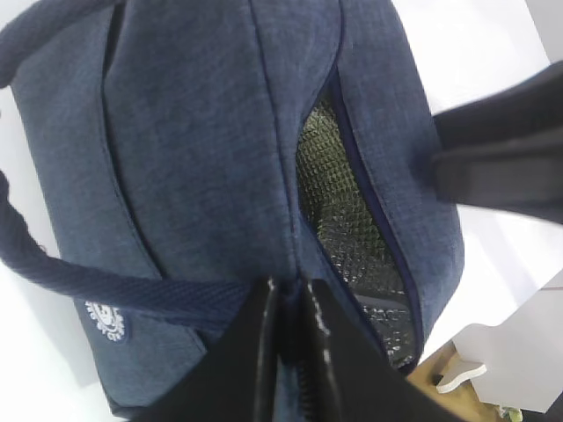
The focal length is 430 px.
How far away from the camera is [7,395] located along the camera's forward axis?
9.67 inches

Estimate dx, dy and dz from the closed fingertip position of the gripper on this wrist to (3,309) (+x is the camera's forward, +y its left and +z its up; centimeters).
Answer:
(13.2, 16.3, -3.3)

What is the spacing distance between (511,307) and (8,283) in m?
0.502

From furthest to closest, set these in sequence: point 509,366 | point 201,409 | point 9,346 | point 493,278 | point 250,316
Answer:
point 509,366 → point 493,278 → point 9,346 → point 250,316 → point 201,409

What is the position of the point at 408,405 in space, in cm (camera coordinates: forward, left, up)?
(6.5, -1.9, -3.1)

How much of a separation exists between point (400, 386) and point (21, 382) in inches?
10.16

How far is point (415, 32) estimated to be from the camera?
514mm

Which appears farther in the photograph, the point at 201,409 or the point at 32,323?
the point at 32,323

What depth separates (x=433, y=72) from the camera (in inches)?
20.35

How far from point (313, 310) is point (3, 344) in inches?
9.12

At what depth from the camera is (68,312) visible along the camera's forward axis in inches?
10.59

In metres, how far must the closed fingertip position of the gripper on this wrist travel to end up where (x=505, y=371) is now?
1.107

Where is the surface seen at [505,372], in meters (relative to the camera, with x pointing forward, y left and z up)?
(1.022, -0.522, -0.411)

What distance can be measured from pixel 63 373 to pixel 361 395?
253 mm

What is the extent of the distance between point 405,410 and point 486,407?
51.28 inches

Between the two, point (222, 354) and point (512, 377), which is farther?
point (512, 377)

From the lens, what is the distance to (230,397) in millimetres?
67

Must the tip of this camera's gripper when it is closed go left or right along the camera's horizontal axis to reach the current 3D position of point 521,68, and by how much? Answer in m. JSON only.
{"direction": "right", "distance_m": 0.345}

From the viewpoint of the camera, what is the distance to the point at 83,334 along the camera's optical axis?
0.889 feet

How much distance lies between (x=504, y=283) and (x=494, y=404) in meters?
0.772

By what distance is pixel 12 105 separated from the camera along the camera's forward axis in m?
0.274

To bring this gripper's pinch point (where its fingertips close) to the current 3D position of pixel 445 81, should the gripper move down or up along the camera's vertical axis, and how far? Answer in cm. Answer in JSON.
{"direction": "up", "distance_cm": 17.2}

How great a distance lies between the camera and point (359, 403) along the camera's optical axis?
0.215 ft

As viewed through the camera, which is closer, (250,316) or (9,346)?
(250,316)

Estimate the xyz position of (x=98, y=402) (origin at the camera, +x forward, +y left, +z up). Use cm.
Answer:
(26.9, 11.3, -12.7)

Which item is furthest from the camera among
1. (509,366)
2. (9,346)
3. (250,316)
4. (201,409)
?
(509,366)

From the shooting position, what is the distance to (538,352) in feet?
3.104
